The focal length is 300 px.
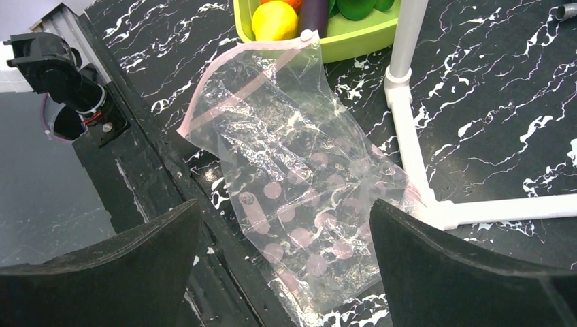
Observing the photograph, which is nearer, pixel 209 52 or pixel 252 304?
pixel 252 304

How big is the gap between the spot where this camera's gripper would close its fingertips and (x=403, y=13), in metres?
0.261

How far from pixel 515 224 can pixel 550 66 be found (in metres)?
0.231

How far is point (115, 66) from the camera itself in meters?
0.593

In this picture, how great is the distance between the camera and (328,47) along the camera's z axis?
413mm

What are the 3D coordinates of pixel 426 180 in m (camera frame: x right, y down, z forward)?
(0.173, 0.018, 0.368)

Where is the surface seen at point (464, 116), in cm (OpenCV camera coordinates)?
(24.4, -6.9, 40.7)

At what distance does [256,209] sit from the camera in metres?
0.425

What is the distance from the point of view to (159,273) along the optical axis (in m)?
0.099

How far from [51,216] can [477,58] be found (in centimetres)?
73.9

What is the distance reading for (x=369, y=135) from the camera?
1.412 ft

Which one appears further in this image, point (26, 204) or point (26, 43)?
point (26, 204)

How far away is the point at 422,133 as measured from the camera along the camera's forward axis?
0.412 meters

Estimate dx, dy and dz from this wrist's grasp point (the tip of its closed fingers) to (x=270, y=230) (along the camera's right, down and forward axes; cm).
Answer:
(-2.4, 7.0, 26.3)

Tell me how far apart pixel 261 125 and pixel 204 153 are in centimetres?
14.7

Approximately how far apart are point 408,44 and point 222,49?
1.121 feet

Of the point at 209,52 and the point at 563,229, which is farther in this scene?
the point at 209,52

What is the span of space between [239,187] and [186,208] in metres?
0.321

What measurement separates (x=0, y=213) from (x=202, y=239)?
0.414m

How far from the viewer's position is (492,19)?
17.41 inches

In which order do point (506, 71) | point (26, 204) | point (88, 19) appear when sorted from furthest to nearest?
point (88, 19) → point (26, 204) → point (506, 71)

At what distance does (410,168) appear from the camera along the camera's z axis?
378 millimetres

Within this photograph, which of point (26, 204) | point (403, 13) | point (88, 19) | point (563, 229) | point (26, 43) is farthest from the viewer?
point (88, 19)

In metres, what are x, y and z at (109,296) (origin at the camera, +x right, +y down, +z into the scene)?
(-0.044, 0.032, 0.072)

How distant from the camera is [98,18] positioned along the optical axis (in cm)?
65.5

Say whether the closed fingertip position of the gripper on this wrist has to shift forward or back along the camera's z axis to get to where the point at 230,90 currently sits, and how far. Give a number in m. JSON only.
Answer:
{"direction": "forward", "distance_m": 0.222}

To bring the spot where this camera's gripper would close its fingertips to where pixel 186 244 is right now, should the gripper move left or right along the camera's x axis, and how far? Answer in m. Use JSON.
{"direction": "left", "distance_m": 0.041}
